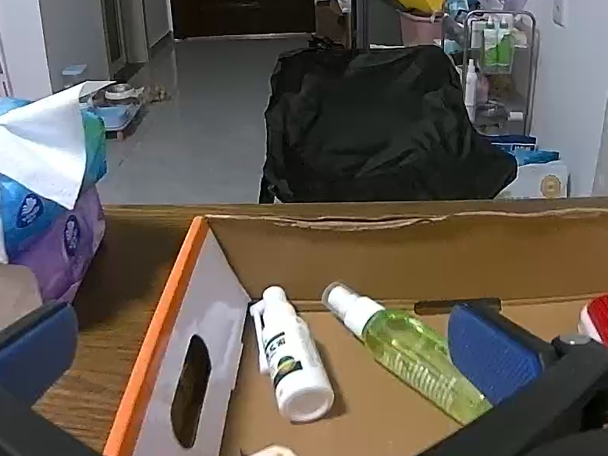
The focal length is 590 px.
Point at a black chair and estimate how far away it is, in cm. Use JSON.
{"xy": [376, 125], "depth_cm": 143.2}
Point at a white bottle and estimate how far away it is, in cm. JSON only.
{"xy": [291, 363], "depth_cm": 28.6}
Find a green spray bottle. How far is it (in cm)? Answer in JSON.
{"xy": [412, 355], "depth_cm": 28.7}
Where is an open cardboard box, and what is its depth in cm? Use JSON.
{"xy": [438, 238], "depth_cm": 34.3}
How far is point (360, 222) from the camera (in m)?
0.35
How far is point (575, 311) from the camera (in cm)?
33.7
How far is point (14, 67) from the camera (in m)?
2.56
